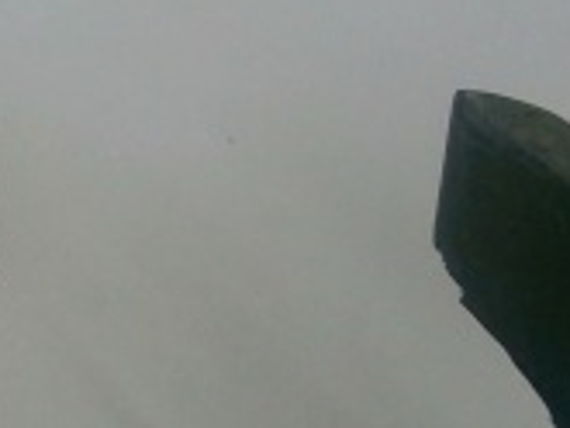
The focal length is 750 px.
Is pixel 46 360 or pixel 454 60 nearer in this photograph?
pixel 46 360

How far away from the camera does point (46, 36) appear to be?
26.9 centimetres

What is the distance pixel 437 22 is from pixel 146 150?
4.96 inches

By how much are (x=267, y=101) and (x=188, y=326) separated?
0.09 meters

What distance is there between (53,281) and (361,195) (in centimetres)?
9.7

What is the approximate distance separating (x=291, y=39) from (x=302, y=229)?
0.09 metres

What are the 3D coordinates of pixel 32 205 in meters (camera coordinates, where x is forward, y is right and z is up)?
(0.224, -0.078, 0.002)

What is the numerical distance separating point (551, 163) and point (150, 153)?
17.1 centimetres

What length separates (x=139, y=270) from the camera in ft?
0.70

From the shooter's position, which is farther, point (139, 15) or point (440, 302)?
point (139, 15)

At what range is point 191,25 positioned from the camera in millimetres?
280

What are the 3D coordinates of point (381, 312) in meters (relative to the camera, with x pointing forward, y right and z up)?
(0.216, 0.025, -0.027)

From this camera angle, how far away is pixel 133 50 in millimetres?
269

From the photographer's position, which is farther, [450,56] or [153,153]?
[450,56]

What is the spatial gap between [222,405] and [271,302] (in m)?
0.03

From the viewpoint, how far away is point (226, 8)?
0.29 m

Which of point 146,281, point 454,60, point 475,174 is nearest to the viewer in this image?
point 475,174

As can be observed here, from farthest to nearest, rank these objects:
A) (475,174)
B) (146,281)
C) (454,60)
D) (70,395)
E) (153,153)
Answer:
1. (454,60)
2. (153,153)
3. (146,281)
4. (70,395)
5. (475,174)

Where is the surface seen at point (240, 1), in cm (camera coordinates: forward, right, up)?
(29.1, -1.8, 8.3)

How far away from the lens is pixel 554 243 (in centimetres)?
8.5

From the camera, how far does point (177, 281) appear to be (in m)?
0.21

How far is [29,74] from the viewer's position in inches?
10.12

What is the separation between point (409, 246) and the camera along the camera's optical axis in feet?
0.75
